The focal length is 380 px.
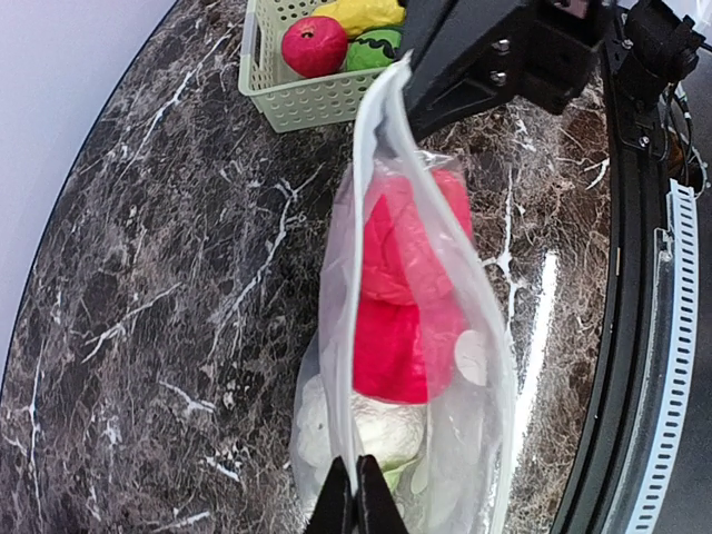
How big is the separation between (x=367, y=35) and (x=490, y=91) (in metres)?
0.254

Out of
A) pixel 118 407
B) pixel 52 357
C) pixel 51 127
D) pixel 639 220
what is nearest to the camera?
pixel 639 220

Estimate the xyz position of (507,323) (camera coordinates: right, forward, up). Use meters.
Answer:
(0.145, 0.321, -0.049)

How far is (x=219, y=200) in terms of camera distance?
39.8 cm

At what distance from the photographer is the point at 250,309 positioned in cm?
35.9

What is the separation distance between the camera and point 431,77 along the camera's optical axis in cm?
12.0

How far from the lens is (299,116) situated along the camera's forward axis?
379mm

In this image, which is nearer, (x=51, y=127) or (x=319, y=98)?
(x=319, y=98)

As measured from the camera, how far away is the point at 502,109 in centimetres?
38.1

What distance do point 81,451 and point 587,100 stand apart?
29.22 inches

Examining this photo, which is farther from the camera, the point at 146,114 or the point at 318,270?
the point at 146,114

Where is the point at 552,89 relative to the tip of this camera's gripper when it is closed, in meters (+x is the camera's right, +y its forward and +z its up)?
(0.089, 0.047, 0.133)

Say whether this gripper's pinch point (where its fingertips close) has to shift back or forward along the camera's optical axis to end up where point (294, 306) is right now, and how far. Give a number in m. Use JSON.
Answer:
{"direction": "forward", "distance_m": 0.262}

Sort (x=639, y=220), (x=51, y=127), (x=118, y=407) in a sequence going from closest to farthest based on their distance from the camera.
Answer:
(x=639, y=220), (x=118, y=407), (x=51, y=127)

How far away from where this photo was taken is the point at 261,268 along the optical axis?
14.52 inches

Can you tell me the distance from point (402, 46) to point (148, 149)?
0.428 metres

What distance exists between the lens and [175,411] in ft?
1.123

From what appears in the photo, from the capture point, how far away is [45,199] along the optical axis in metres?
0.444

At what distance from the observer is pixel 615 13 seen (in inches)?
3.79

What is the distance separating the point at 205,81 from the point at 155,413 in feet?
1.384

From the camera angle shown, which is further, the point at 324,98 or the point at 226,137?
the point at 226,137

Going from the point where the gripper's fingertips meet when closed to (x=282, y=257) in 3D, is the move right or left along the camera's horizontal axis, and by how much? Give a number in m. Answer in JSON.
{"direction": "left", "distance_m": 0.066}

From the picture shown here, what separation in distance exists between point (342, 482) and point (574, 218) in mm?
362

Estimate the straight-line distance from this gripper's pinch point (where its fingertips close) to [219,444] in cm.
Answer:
29.1

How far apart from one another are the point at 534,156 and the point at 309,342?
0.298 meters

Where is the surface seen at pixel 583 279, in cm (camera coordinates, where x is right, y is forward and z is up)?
(22.8, 32.0, -1.1)

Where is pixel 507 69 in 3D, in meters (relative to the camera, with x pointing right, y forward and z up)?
(0.067, 0.135, 0.083)
